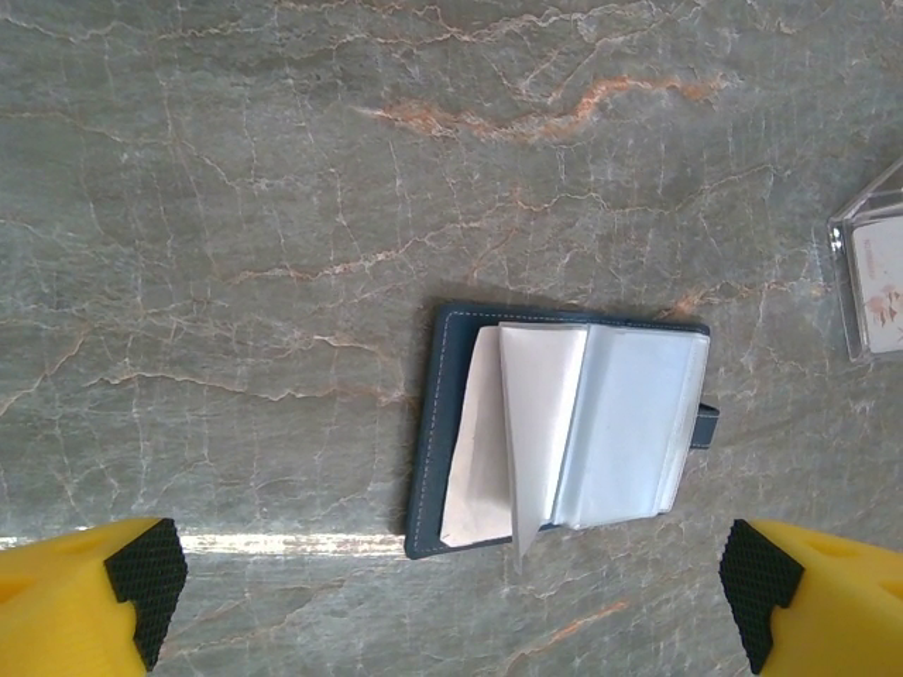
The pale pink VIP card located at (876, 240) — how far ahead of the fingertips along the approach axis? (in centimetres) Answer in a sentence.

Projected onto the approach axis, the distance from the fingertips to the pale pink VIP card located at (876, 240) comes to 23.9 centimetres.

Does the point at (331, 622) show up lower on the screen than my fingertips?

Yes.

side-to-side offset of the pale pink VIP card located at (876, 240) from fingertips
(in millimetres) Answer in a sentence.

Compared with the fingertips, the pale pink VIP card located at (876, 240) sits off to the side by 240 millimetres to the right.

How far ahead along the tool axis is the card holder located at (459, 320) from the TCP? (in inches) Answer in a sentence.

Depth-wise, along the approach, the card holder located at (459, 320) lies in front of the fingers by 5.0 inches.

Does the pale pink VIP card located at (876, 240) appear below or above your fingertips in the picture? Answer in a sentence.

In the picture, the pale pink VIP card located at (876, 240) is above the fingertips.

